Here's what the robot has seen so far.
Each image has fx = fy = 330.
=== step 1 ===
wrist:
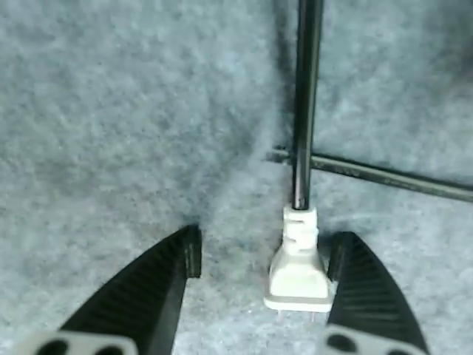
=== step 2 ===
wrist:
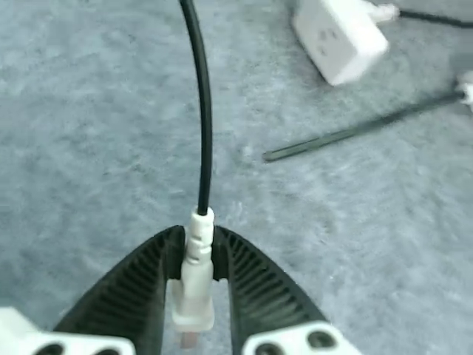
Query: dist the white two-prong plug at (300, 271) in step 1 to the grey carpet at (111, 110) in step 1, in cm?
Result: roughly 8.3 centimeters
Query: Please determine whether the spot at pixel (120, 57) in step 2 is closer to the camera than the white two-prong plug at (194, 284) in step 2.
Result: nope
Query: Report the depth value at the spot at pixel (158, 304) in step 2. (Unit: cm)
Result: It's 9.2 centimeters away.
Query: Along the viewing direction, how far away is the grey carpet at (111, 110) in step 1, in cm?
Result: Somewhere near 10.7 centimeters.
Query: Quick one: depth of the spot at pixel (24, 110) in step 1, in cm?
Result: It's roughly 10.9 centimeters from the lens.
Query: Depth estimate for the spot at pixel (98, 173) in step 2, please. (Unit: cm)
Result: I'd estimate 18.2 centimeters.
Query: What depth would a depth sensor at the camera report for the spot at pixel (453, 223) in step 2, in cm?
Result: 19.7 centimeters.
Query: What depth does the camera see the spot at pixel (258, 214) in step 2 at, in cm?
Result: The camera is 18.5 centimeters from the spot at pixel (258, 214) in step 2.
